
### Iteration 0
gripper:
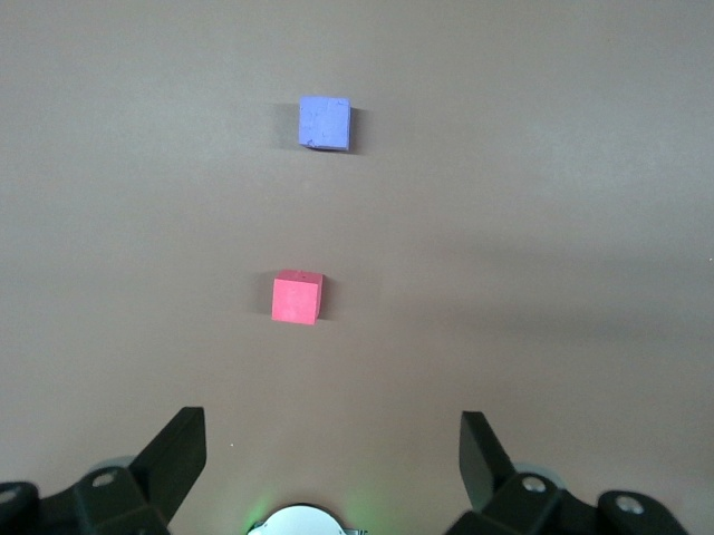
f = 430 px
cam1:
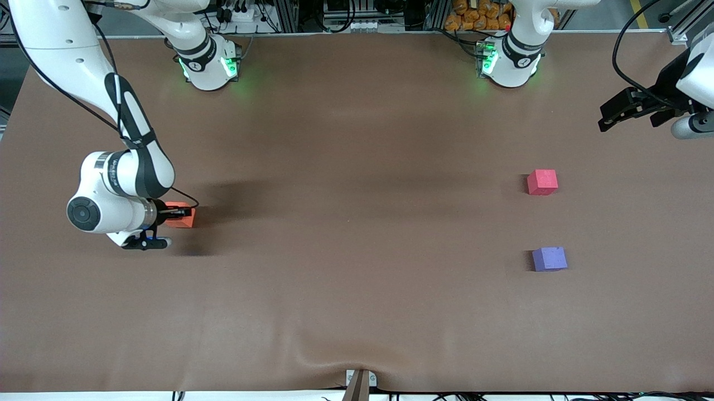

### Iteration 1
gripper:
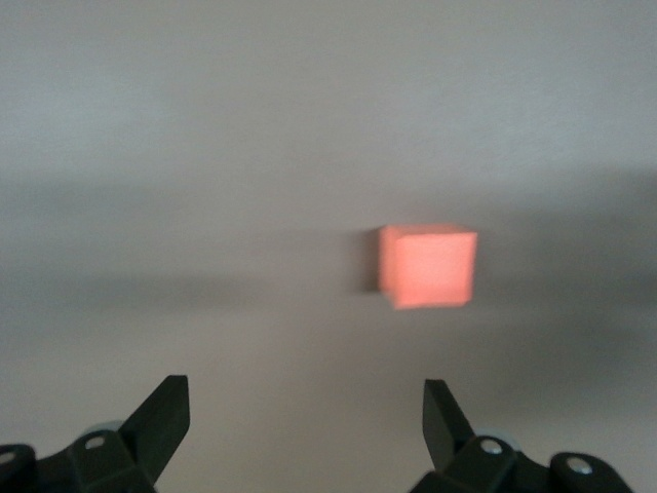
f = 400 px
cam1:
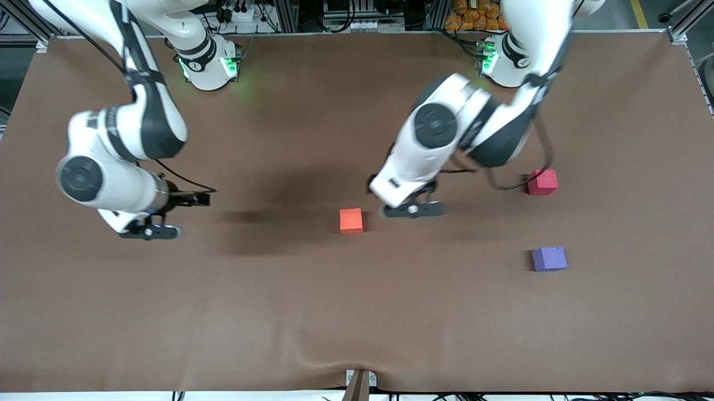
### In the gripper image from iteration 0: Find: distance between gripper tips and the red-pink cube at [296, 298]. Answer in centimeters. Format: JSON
{"estimate_cm": 42.6}

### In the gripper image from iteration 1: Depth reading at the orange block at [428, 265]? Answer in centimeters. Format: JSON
{"estimate_cm": 32.1}

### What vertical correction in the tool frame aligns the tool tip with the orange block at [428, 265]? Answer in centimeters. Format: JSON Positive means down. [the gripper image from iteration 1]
{"down_cm": -3.7}

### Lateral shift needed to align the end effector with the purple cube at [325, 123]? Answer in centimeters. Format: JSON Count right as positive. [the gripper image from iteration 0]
{"right_cm": -3.4}

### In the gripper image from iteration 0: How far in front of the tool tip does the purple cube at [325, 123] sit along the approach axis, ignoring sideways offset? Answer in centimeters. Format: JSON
{"estimate_cm": 39.3}

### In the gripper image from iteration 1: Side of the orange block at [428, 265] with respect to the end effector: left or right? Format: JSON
{"estimate": "right"}

